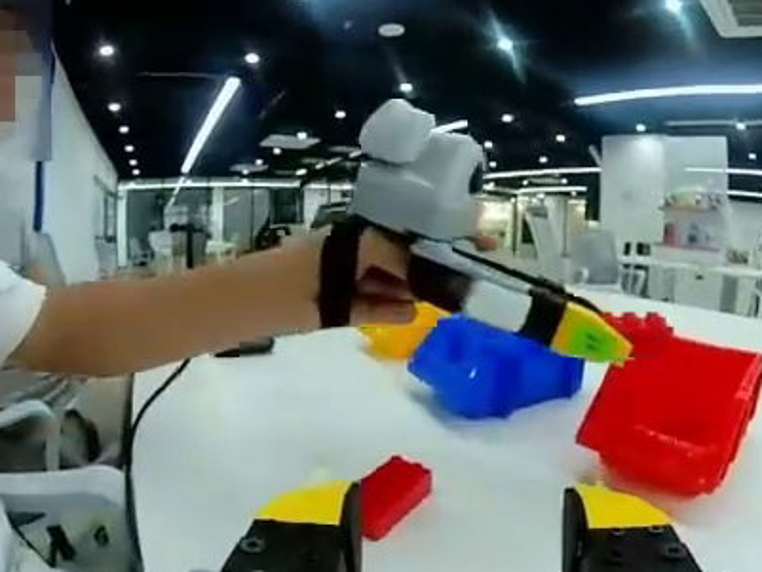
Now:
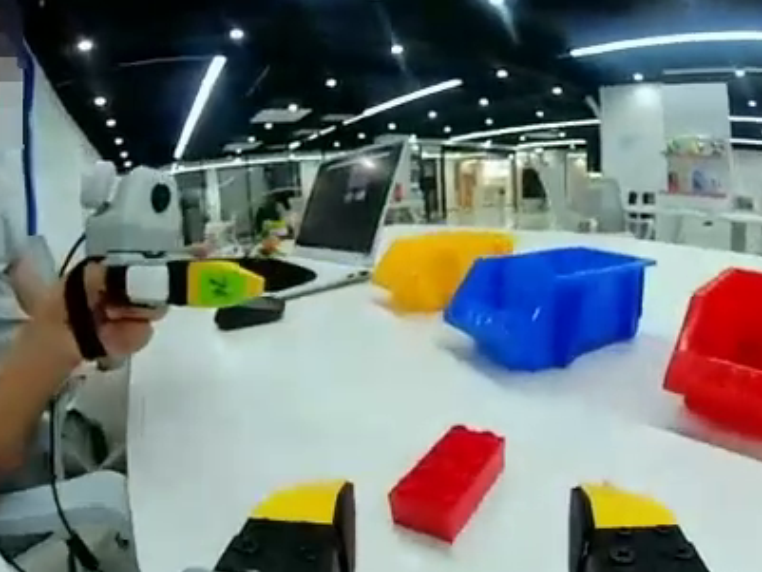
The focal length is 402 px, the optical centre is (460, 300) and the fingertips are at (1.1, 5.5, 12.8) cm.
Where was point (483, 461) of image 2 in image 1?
[410, 487]
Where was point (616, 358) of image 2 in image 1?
[553, 412]
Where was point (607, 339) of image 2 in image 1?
[546, 395]
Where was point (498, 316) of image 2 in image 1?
[450, 369]
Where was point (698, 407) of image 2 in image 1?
[607, 462]
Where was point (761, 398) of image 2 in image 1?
[665, 458]
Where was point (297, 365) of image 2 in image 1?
[281, 394]
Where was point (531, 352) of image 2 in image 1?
[474, 402]
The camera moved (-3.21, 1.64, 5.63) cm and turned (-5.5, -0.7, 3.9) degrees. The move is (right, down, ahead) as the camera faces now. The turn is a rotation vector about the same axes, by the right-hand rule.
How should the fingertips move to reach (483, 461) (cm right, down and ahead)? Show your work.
In image 1: (410, 487)
Lens distortion: too large to triangulate
Depth ≈ 18.0 cm
Right of the camera ≈ 1.1 cm
Down from the camera ≈ 7.7 cm
Offset = (right, down, depth) - fingertips = (1.1, 7.7, 18.0) - (1.1, 5.5, 12.8) = (0.0, 2.2, 5.2) cm
Between the fingers? no
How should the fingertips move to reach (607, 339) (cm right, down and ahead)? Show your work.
In image 1: (546, 395)
Lens distortion: small
Without the rotation = (546, 395) rotated by (5.5, 0.7, -3.9) degrees = (555, 349)
Disparity in x = 555 - 607 = -52 px
Pixels from centre = 555 - 460 = 95 px
Depth = (focal length × move right - pixels from centre × move ahead) / disparity = (402 × (-3.21) - 95 × 5.63) / (-52) = (-1290.42 - 534.85) / (-52) = -1825.27 / (-52) = 35.1 cm
Right of the camera ≈ 13.4 cm
Down from the camera ≈ 3.6 cm
Offset = (right, down, depth) - fingertips = (13.4, 3.6, 35.1) - (1.1, 5.5, 12.8) = (12.3, -1.9, 22.3) cm
Between the fingers? no
